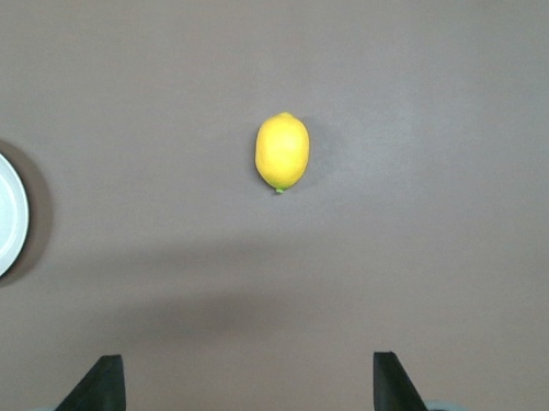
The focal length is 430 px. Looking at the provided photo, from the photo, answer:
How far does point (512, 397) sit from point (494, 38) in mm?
452

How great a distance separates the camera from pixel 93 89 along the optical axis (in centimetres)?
52.9

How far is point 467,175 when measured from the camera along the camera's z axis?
1.722 ft

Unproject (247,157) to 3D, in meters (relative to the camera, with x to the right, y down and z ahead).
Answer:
(-0.034, -0.060, 0.529)

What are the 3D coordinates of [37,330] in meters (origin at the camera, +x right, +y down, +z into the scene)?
(-0.303, 0.160, 0.542)

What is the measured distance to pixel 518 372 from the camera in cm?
53.3

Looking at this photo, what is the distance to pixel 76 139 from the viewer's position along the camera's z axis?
1.745 ft

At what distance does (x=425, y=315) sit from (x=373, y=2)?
1.296ft

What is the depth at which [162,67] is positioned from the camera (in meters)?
0.527

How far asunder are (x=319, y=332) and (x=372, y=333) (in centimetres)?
6.6

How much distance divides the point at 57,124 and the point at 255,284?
320 millimetres

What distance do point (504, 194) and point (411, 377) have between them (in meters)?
0.259

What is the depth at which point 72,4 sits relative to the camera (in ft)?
1.724

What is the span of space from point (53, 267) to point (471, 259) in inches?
20.84

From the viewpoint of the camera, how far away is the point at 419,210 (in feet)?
1.731

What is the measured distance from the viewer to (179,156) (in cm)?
53.1

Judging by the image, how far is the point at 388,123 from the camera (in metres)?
0.524

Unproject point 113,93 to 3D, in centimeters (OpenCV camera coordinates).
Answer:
(-20.1, -14.0, 52.9)
